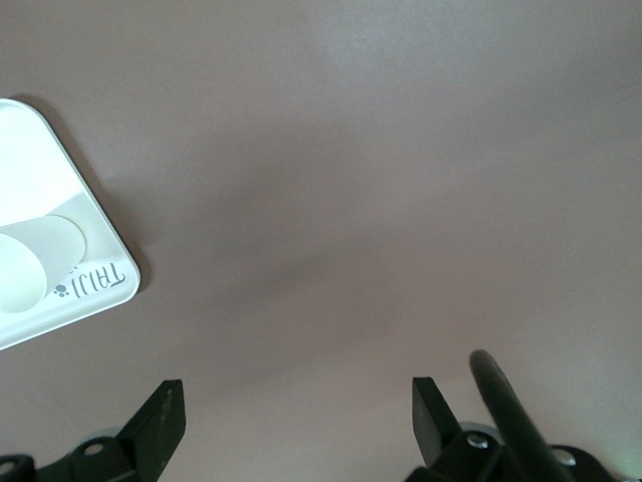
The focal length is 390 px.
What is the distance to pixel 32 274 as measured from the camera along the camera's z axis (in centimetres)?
32.4

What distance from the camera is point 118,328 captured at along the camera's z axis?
440mm

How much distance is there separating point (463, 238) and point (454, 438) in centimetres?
32.8

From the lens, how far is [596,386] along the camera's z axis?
48.3 centimetres

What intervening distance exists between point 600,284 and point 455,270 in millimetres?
168

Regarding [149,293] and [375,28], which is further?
[149,293]

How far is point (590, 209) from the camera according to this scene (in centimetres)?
40.1

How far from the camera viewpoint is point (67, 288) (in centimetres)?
41.9

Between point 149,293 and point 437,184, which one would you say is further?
point 149,293

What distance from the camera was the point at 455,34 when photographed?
13.43 inches

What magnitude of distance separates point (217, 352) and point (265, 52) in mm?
325

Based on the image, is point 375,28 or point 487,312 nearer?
point 375,28

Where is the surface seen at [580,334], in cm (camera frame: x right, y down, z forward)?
(30.4, 10.9, 45.5)

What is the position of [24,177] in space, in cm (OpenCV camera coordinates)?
(-29.1, -6.4, 37.4)

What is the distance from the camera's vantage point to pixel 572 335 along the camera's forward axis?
17.93 inches

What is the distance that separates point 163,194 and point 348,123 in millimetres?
196

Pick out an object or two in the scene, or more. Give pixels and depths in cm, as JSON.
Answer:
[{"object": "tray", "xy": [90, 232], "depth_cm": 39.6}]

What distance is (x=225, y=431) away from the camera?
49.6 cm
